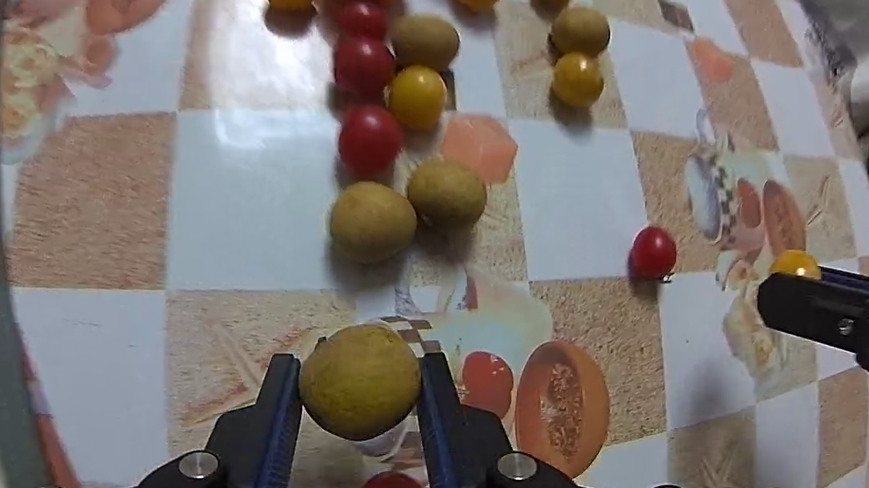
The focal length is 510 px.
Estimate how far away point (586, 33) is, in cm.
19.2
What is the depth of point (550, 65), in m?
0.207
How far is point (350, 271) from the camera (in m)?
0.172
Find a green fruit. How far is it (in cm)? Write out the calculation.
Position in the image: (361, 380)
Edge pixels: (311, 415), (410, 348)
Size in pixels = √((410 - 311)² + (415 - 348)²) = 120 px
Real size ≈ 2.6 cm
Depth = focal length · real size / size in pixels = 510 · 2.6 / 120 = 11.1 cm
